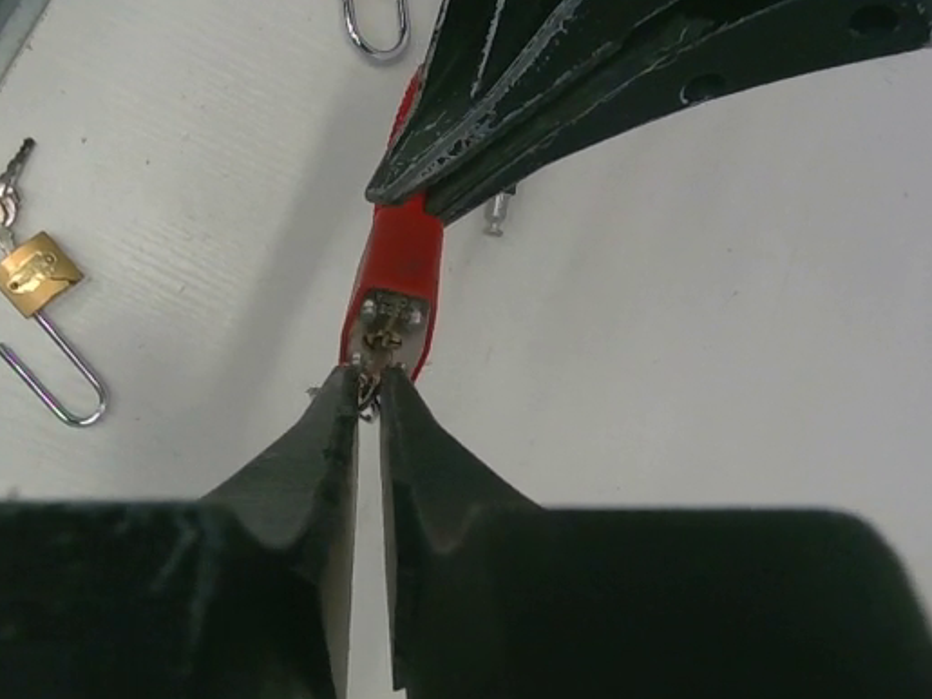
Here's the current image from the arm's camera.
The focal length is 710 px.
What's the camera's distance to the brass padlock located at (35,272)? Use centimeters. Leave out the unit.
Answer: 29.9
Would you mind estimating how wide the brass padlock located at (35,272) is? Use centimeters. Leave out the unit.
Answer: 2.9
